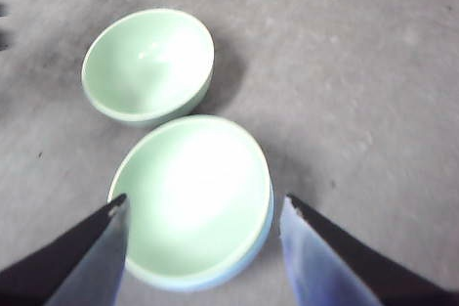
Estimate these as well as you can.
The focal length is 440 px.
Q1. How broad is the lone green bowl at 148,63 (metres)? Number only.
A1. 0.139

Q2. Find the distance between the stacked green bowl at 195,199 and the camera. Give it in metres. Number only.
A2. 0.391

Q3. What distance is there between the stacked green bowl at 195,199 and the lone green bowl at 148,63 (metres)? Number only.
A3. 0.181

